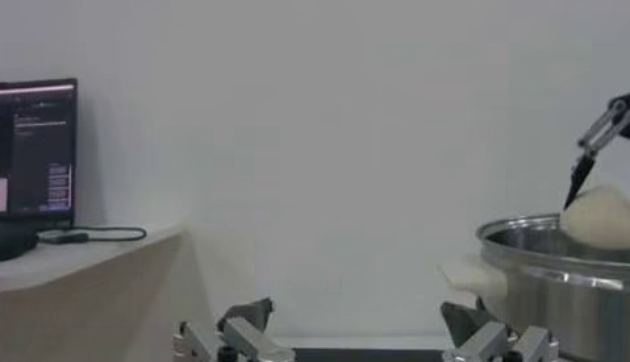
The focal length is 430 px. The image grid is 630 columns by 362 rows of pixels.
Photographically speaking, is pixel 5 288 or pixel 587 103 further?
pixel 587 103

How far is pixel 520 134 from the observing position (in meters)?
0.664

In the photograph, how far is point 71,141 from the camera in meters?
0.773

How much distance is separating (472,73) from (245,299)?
1.757 feet

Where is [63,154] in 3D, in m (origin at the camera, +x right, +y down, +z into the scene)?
(-0.431, -0.044, 0.770)

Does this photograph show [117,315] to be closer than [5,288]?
No

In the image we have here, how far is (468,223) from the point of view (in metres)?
0.682

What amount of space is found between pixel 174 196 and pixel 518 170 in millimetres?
580

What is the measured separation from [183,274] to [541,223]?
588 millimetres

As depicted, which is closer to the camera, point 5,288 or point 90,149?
point 5,288

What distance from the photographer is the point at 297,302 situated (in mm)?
740

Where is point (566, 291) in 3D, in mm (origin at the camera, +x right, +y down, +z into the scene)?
(181, 79, 296)

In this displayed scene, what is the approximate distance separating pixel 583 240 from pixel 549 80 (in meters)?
0.337

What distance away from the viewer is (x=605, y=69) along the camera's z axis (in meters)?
0.638

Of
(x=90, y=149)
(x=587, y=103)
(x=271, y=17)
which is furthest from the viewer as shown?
(x=90, y=149)

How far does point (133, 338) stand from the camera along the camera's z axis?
0.802 m

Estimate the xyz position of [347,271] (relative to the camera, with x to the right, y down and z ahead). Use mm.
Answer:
(56, 153, 721)

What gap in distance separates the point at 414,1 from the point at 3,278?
653 millimetres

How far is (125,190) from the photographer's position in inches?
31.14

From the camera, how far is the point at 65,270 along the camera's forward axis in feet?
1.593

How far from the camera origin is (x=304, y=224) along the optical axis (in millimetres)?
732

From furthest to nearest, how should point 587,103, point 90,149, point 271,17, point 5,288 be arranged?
point 90,149, point 271,17, point 587,103, point 5,288

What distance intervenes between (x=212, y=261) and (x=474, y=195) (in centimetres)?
45.8
